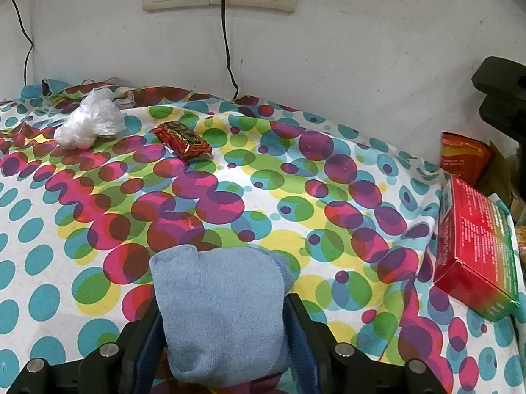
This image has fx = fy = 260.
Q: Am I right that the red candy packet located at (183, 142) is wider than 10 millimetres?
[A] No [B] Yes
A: [B]
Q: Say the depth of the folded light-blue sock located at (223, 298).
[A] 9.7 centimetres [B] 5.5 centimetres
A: [A]
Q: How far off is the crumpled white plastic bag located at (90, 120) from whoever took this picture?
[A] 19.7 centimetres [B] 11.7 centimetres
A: [A]
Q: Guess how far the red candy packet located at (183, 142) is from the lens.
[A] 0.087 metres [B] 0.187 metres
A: [B]
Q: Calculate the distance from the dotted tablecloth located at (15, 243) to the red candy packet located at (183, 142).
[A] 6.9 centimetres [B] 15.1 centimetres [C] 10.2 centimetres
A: [B]
